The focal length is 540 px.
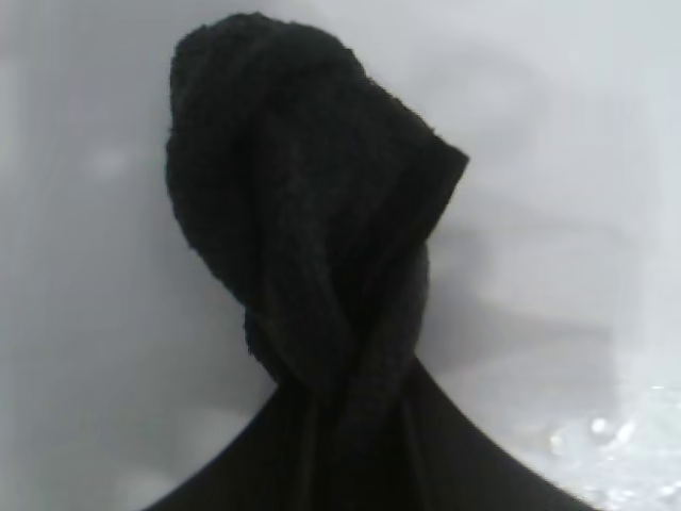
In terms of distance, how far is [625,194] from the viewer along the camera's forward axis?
129 mm

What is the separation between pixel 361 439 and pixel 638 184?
0.296 feet

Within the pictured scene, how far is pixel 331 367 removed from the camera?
0.092 metres

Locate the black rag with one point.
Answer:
(308,234)

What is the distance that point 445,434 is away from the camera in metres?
0.077

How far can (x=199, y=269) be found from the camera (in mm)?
131

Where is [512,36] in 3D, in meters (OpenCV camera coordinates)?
(0.041, -0.050, 0.134)

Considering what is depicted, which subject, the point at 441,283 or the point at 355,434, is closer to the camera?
the point at 355,434

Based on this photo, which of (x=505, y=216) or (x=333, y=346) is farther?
(x=505, y=216)

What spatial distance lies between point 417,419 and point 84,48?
114 mm

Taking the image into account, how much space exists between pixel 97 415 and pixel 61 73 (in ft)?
0.268

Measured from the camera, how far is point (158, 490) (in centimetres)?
13.2

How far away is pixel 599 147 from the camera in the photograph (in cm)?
13.1

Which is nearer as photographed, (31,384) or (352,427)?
(352,427)

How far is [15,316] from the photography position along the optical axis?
13.2 centimetres

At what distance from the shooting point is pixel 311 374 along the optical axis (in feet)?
0.304

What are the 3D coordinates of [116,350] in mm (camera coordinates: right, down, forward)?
(-55, 26, 133)
